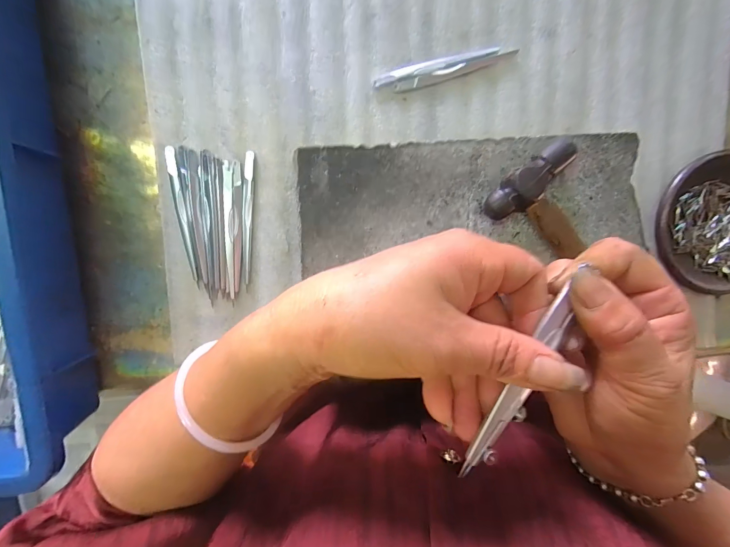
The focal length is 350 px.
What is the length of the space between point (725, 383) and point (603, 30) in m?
1.002

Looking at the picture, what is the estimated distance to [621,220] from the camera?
242mm

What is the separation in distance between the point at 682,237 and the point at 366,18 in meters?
0.311

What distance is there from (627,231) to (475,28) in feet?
0.633

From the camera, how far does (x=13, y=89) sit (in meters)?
0.217

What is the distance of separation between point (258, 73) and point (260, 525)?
30.7 cm

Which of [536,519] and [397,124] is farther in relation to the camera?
[397,124]

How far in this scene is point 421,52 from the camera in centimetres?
27.3

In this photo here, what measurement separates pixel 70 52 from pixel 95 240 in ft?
0.459

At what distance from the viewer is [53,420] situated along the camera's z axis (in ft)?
0.745

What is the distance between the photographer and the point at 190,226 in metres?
0.275

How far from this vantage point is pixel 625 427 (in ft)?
0.521

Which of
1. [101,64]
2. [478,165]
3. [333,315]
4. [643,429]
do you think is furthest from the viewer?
[101,64]

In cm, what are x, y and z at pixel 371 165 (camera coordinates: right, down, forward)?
(0.4, -7.0, 22.7)

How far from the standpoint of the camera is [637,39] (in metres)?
0.286

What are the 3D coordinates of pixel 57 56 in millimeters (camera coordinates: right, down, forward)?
(-228, -162, 261)

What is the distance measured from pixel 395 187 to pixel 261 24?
0.167 m

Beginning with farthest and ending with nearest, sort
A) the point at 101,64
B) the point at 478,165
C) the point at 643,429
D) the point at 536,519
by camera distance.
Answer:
1. the point at 101,64
2. the point at 478,165
3. the point at 536,519
4. the point at 643,429

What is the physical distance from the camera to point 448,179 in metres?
0.231

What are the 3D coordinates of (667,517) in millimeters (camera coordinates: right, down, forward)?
(181, 146, 212)

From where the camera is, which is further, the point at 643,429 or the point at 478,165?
the point at 478,165

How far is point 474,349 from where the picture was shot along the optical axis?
140 mm
